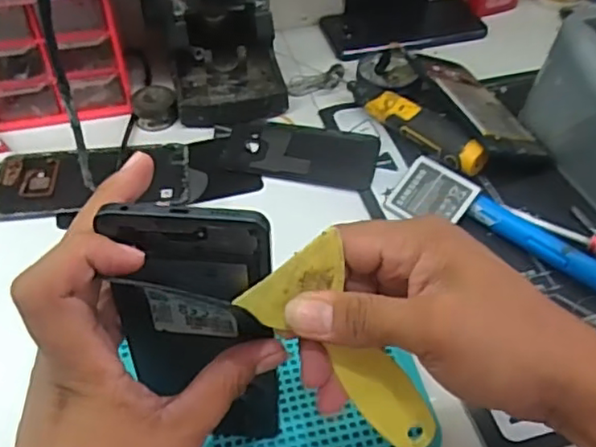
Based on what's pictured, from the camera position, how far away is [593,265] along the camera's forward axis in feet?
1.395

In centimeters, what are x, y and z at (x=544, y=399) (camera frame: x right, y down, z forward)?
(10.3, 7.4, 26.3)

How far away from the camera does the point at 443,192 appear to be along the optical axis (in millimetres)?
473

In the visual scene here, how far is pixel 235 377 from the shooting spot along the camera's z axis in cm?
28.5

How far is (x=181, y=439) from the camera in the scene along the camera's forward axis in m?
0.265

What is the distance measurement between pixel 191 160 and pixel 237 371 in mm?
275

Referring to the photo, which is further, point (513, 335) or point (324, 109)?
point (324, 109)

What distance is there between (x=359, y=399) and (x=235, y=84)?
1.165 feet

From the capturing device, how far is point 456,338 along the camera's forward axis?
246mm

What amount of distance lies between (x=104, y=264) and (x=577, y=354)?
194 millimetres

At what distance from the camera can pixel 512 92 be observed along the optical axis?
1.899ft

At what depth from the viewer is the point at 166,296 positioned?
28.9 cm

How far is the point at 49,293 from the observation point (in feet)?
0.772

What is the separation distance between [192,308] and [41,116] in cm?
34.5

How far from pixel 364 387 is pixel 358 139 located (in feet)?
0.914

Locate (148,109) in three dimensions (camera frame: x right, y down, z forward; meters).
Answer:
(-0.129, -0.098, 0.543)

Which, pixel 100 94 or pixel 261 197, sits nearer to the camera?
pixel 261 197

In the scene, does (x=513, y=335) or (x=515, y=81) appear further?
(x=515, y=81)

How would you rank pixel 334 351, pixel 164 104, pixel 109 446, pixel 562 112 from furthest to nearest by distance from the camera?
pixel 164 104 > pixel 562 112 > pixel 334 351 > pixel 109 446

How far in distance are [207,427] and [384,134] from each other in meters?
0.336

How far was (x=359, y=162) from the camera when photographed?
0.517 metres

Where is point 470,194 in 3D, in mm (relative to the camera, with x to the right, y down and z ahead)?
(128, -22, 467)

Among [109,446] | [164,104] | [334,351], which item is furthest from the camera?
[164,104]
